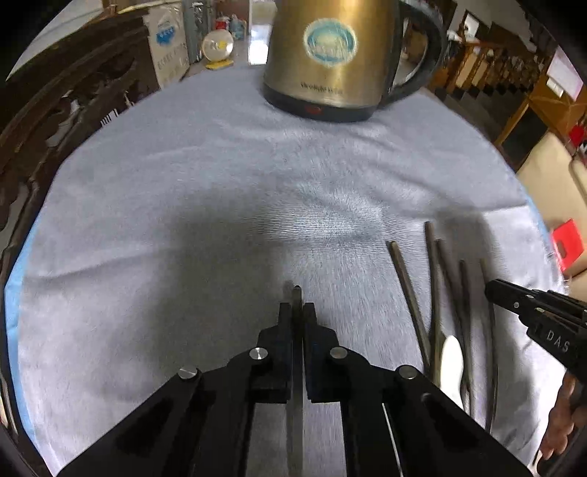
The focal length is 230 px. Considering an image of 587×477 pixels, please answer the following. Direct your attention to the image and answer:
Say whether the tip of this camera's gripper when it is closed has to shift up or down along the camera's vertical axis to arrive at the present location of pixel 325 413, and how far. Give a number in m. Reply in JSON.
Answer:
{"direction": "down", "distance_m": 0.071}

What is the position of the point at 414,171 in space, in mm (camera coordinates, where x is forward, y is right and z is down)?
(218, 138, -92)

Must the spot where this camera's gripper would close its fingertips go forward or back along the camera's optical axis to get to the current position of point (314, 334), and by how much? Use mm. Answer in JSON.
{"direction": "back", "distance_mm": 39}

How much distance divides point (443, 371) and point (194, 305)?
0.19m

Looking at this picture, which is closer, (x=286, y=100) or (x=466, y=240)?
(x=466, y=240)

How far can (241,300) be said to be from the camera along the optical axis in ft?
0.48

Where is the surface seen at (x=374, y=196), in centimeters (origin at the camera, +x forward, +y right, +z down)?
(19.4, 7.4, -5.1)

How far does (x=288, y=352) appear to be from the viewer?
80mm

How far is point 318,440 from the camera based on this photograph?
0.11 metres

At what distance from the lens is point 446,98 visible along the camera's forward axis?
175.9 cm

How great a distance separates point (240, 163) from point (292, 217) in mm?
76

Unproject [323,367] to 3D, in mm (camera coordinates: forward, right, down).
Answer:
(73, 11, 41)

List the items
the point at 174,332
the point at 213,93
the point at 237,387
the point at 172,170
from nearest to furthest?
the point at 237,387, the point at 174,332, the point at 172,170, the point at 213,93

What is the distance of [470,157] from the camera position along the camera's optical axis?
0.26m

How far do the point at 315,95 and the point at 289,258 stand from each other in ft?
0.63

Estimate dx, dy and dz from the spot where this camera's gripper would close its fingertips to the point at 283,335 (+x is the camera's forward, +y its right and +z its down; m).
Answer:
(-0.042, -0.004, 0.000)

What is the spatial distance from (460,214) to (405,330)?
6.16 inches

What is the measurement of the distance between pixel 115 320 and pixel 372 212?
0.754ft

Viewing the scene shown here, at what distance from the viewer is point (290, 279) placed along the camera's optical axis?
6.11 inches

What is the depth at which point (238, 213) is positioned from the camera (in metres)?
0.17

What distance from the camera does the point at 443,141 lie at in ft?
0.87

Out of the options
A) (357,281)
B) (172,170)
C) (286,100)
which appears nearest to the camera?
(357,281)

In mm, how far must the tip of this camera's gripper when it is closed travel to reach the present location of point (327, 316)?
30

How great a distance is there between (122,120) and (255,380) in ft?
1.26

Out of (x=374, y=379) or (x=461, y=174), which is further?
(x=461, y=174)

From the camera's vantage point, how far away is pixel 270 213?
0.17 m
